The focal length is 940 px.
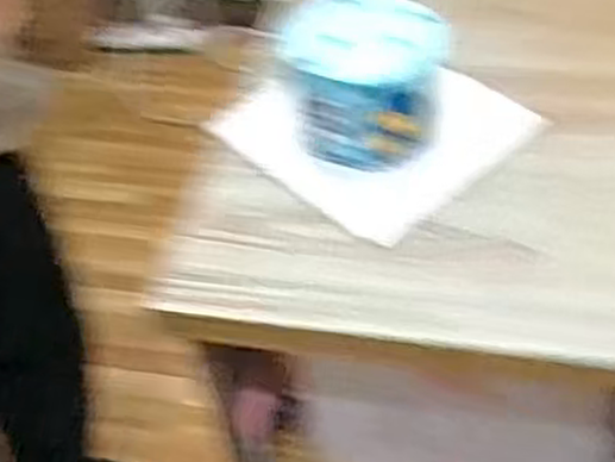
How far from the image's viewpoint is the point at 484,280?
2.539 feet

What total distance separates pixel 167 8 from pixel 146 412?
1176mm

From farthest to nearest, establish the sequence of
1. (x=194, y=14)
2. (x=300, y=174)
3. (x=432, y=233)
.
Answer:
(x=194, y=14) > (x=300, y=174) > (x=432, y=233)

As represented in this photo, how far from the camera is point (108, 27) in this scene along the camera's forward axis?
2.288 meters

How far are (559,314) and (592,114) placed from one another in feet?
0.671

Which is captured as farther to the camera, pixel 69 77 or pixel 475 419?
pixel 69 77

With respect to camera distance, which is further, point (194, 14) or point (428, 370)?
point (194, 14)

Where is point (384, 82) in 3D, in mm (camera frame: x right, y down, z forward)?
(68, -129, 807)

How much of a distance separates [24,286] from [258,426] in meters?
0.422

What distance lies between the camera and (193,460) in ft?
5.049

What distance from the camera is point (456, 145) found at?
0.845 metres

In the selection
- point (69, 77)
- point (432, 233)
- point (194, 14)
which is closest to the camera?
point (432, 233)

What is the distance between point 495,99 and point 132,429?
903mm

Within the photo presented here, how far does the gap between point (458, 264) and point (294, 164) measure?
0.191 metres

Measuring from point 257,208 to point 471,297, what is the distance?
7.58 inches

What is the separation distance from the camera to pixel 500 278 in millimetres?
772

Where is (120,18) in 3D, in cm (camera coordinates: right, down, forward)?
(-46.1, -52.5, 230.6)

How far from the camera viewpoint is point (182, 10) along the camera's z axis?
2315 millimetres

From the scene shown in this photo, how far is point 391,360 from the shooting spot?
930 millimetres

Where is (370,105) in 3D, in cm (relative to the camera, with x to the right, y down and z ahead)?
(5.5, -11.0, 81.2)

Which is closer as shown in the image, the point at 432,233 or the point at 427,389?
the point at 432,233

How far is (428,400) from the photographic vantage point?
951 mm

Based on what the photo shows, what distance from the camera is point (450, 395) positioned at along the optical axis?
0.937m
